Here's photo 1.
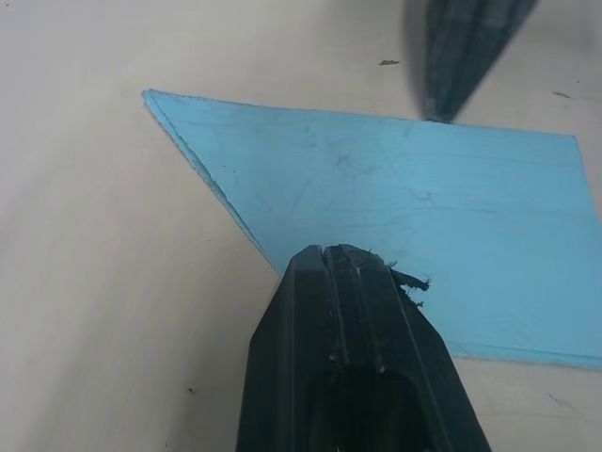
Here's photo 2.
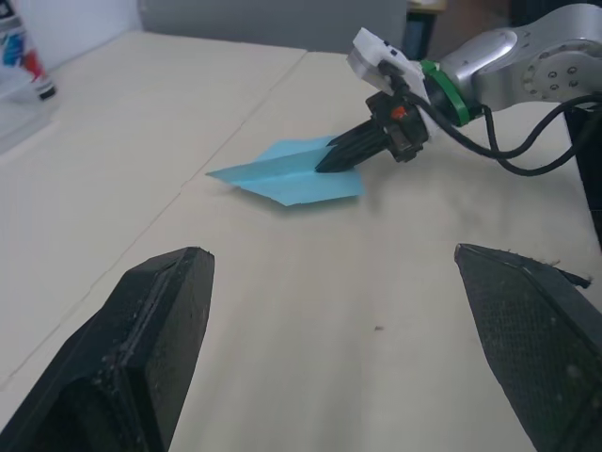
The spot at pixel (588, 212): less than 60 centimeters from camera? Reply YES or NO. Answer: YES.
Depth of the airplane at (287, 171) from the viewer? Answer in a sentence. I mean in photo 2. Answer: Judging by eye, the airplane at (287, 171) is 36.6 centimeters from the camera.
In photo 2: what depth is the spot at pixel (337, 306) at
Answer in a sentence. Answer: The distance between the lens and the spot at pixel (337, 306) is 28.1 centimeters.
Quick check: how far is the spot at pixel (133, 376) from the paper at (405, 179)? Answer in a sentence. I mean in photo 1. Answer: A straight line from the spot at pixel (133, 376) to the paper at (405, 179) would be 8.9 centimeters long.
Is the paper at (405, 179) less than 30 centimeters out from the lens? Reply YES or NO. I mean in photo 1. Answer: YES.
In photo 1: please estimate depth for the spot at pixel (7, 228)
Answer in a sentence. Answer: The estimated depth of the spot at pixel (7, 228) from the camera is 10.0 centimeters.
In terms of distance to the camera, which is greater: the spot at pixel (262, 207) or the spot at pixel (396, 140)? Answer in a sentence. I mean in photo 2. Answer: Out of the spot at pixel (262, 207) and the spot at pixel (396, 140), the one further from the camera is the spot at pixel (262, 207).
